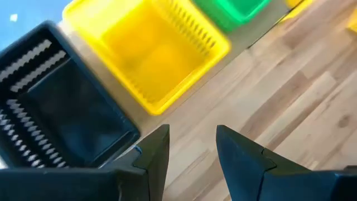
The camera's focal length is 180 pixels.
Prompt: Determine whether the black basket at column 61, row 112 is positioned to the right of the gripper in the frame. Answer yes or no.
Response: no

